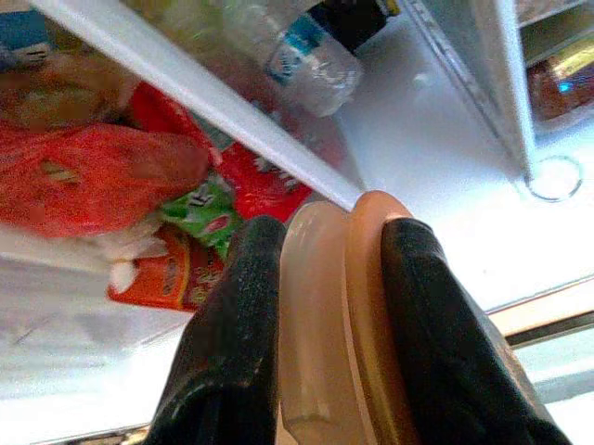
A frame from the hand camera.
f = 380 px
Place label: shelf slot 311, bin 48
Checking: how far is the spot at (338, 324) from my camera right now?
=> 7.1 centimetres
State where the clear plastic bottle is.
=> The clear plastic bottle is lying on the white shelf, near the top of the view.
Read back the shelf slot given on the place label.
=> Shelf slot 311
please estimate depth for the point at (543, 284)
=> 38.3 centimetres
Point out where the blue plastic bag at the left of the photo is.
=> The plastic bag at the left is red, not blue, and it is among other bags and packets below the shelf edge.
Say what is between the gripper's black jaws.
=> A rounded object or pair of pads, pale beige on one side and orange-tan on the other, is between the jaws.
